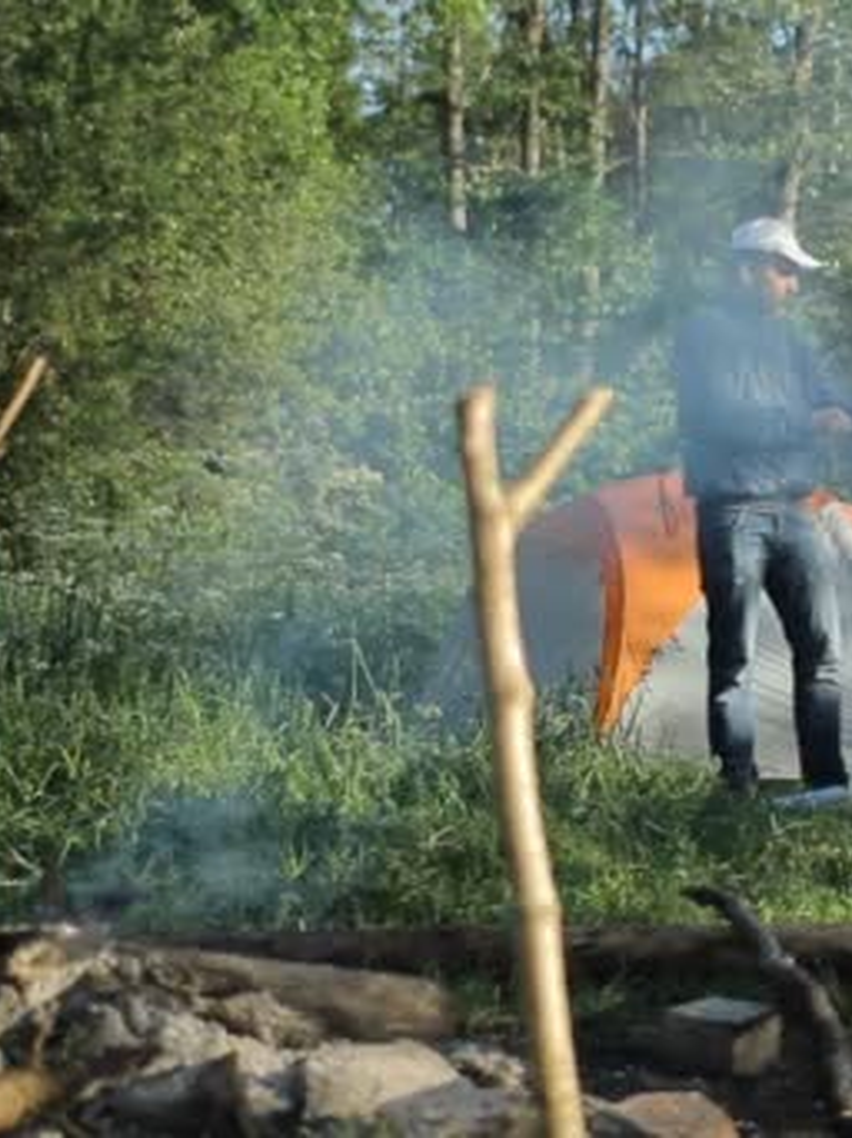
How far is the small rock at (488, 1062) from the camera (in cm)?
377.7
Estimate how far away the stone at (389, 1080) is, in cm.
356.9
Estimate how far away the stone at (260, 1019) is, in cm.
399.2
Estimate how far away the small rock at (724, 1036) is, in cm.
420.7
